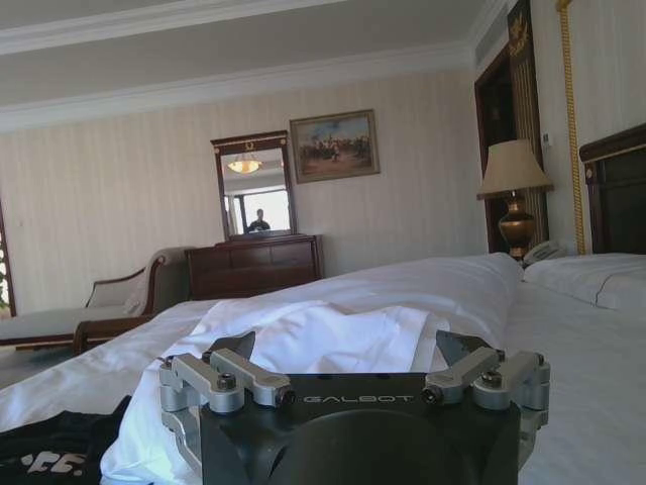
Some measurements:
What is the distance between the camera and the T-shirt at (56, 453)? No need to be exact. 58 centimetres.
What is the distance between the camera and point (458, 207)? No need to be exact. 368 centimetres.
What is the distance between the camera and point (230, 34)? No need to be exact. 303 centimetres.
